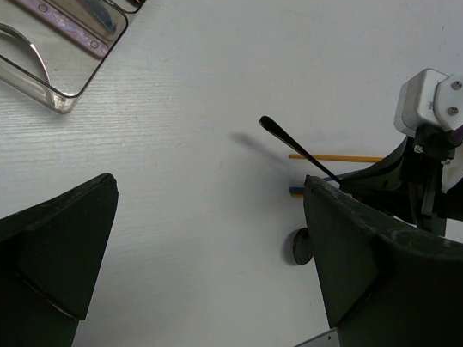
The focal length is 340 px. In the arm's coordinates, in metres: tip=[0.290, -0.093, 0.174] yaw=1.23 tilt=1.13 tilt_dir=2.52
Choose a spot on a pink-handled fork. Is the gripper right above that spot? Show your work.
Pink-handled fork: at (38, 9)
Spot straight below the gripper: (118, 191)
Error right in the image ≈ -0.075 m
Error up in the image ≈ 0.143 m
Image right, in the arm's axes = (cos(yaw), sin(yaw)) = (cos(1.23), sin(1.23)) = (0.334, 0.942)
Image up, in the arm's axes = (-sin(yaw), cos(yaw)) = (-0.942, 0.334)
Move = error right × image right + error up × image up = -0.075 × (0.334, 0.942) + 0.143 × (-0.942, 0.334) = (-0.160, -0.023) m
Target = tip + move = (0.290, -0.093) + (-0.160, -0.023) = (0.130, -0.116) m
Length of the move = √((-0.160)² + (-0.023)²) = 0.162 m
Lined up (within 0.02 m)? 0.162 ≥ 0.02, so no
